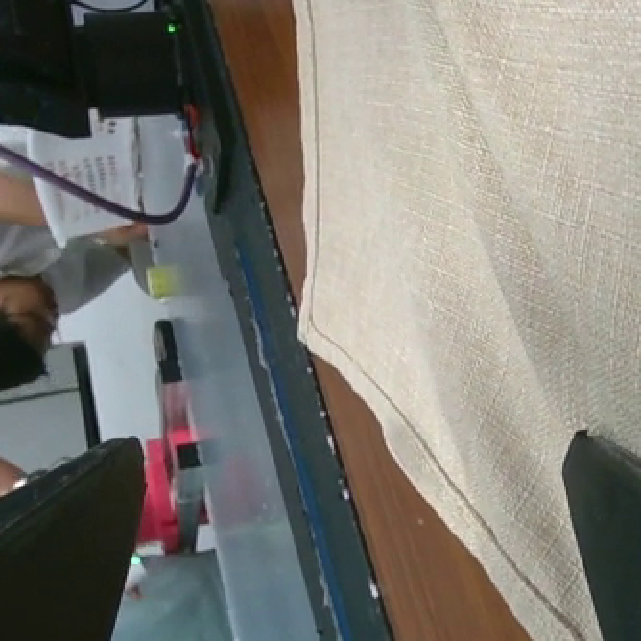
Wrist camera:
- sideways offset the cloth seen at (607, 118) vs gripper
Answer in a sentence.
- Laterally, the cloth seen at (607, 118) lies away from the gripper tips by 0.042 meters right.
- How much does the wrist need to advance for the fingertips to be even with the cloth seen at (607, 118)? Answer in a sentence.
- The remaining forward travel before the fingers are even with the cloth seen at (607, 118) is 0.030 meters.
